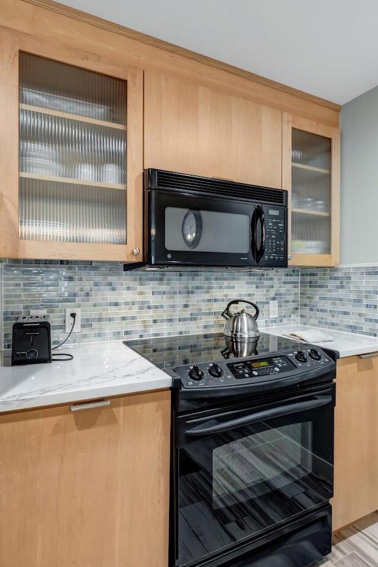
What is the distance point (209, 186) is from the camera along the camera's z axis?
1630 mm

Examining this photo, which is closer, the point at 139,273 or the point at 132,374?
the point at 132,374

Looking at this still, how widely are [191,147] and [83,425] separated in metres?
1.31

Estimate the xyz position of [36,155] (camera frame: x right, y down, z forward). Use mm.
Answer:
(-616, -519, 1367)

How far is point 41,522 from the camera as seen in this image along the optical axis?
103 centimetres

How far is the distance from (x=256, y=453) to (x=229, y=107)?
1.65 metres

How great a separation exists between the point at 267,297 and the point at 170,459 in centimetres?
138

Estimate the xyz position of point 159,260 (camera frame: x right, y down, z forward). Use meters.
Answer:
(-0.13, -0.10, 1.50)

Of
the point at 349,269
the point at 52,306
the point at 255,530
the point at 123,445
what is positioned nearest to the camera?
the point at 123,445

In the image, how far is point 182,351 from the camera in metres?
1.61

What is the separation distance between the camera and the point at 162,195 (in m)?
1.50

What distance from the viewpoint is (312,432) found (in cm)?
157

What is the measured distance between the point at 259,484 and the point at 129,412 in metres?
0.68

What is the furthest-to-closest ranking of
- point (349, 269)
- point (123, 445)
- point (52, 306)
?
1. point (349, 269)
2. point (52, 306)
3. point (123, 445)

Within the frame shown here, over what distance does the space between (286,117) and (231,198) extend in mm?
667

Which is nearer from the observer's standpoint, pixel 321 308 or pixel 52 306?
pixel 52 306

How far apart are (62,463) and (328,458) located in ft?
3.98

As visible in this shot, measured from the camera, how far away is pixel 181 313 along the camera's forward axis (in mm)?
2013

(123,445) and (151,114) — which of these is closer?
(123,445)

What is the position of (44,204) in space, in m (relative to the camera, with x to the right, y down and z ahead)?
(-0.60, -0.33, 1.39)

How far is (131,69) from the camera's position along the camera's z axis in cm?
150

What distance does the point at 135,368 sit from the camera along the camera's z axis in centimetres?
132

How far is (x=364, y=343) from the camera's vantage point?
5.98 ft
